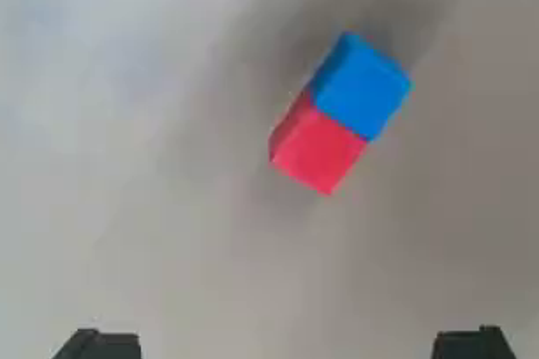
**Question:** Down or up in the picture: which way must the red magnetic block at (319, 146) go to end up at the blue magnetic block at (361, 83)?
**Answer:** Up

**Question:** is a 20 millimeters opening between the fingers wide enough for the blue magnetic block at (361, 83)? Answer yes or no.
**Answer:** No

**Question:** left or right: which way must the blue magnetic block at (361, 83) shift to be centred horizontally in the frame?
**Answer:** Left

